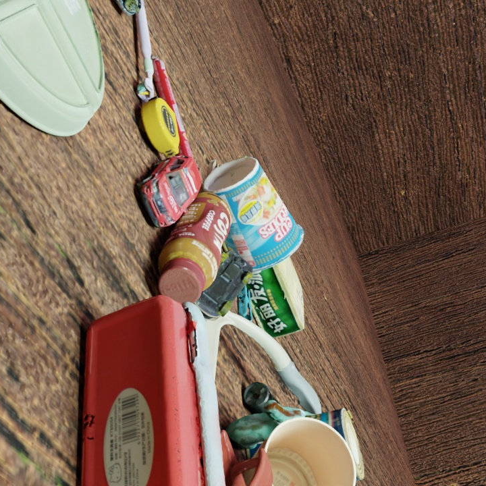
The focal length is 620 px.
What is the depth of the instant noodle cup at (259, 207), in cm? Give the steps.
Edges: (217, 165), (281, 261)
Physical span: about 13.6 cm
Span in pixels = sqrt((281 - 217)^2 + (261 - 165)^2) = 115 px
Distance from the camera = focal length * physical span / span in pixels = 620 * 13.6 / 115 = 73.3 cm
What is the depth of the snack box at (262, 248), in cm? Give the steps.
Edges: (234, 160), (301, 329)
Physical span: about 25.8 cm
Span in pixels = sqrt((301 - 234)^2 + (329 - 160)^2) = 182 px
Distance from the camera = focal length * physical span / span in pixels = 620 * 25.8 / 182 = 87.9 cm
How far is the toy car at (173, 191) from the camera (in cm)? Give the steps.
Edges: (196, 164), (147, 214)
Physical span: about 7.1 cm
Span in pixels = sqrt((196 - 147)^2 + (214 - 164)^2) = 70 px
Distance from the camera = focal length * physical span / span in pixels = 620 * 7.1 / 70 = 62.9 cm
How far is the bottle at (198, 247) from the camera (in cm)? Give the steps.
Edges: (219, 197), (172, 298)
Physical span: about 11.2 cm
Span in pixels = sqrt((219 - 172)^2 + (298 - 197)^2) = 111 px
Distance from the camera = focal length * physical span / span in pixels = 620 * 11.2 / 111 = 62.6 cm
